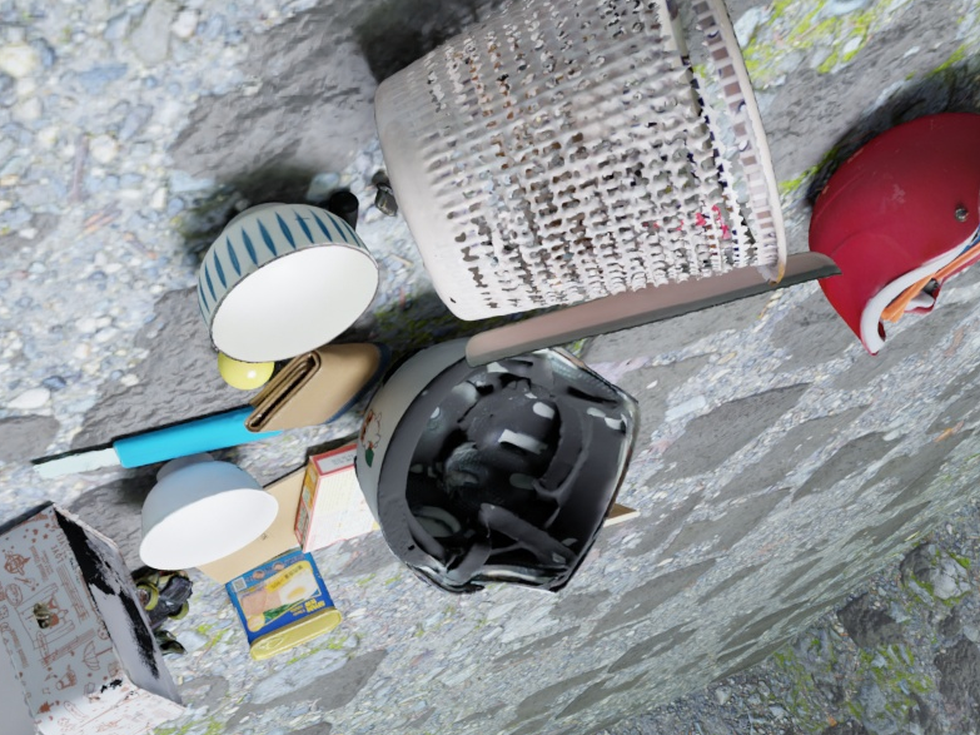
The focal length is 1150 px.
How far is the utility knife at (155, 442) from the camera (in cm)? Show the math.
Edges: (36, 473), (246, 423)
Physical size parallel to the image plane ≈ 17.0 cm
Apparent size = √((246 - 36)² + (473 - 423)²) = 216 px
Depth = focal length · physical size / apparent size = 1150 · 17.0 / 216 = 90.5 cm
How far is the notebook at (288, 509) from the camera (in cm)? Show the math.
Edges: (341, 439), (230, 580)
Physical size parallel to the image plane ≈ 17.6 cm
Apparent size = √((341 - 230)² + (580 - 439)²) = 179 px
Depth = focal length · physical size / apparent size = 1150 · 17.6 / 179 = 113.1 cm
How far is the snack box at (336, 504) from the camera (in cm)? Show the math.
Edges: (316, 454), (339, 542)
Physical size parallel to the image plane ≈ 8.7 cm
Apparent size = √((339 - 316)² + (542 - 454)²) = 91 px
Depth = focal length · physical size / apparent size = 1150 · 8.7 / 91 = 109.9 cm
